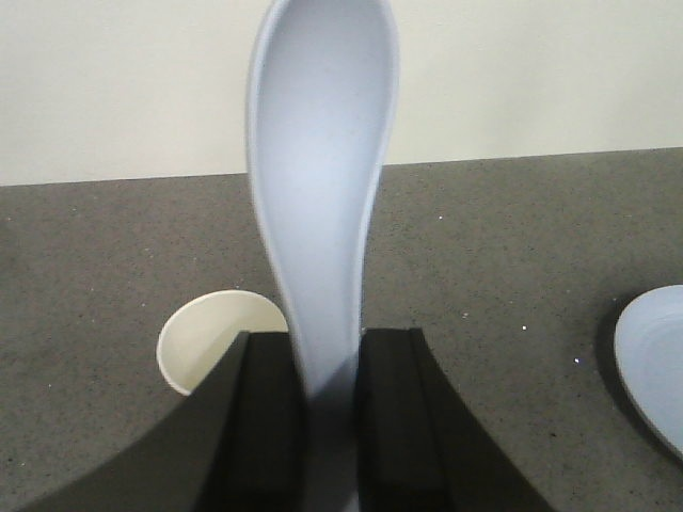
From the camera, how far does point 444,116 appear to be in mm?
707

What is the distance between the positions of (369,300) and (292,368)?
0.47 meters

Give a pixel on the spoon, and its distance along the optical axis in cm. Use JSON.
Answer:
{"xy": [321, 160], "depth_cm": 11.0}

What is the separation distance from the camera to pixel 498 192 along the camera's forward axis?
704mm

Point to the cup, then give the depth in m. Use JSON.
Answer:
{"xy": [219, 336], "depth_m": 0.419}

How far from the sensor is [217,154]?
2.305 ft

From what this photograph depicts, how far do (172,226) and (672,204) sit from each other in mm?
640

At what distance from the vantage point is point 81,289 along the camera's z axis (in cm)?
56.8

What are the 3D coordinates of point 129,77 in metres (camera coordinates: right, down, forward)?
(-0.231, -0.184, 0.618)

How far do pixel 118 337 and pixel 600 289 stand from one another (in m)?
0.51

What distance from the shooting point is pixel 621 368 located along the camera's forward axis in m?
0.47

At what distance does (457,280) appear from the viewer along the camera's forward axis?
586 mm

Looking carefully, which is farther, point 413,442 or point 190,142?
point 190,142

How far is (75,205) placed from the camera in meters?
0.67

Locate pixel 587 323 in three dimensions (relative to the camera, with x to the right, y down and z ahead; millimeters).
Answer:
(264, 90, 541)

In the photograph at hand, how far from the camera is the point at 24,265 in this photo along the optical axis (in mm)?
593

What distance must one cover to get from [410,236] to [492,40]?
25.9 cm

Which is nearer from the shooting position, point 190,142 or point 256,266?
point 256,266

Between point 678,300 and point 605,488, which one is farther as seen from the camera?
point 678,300
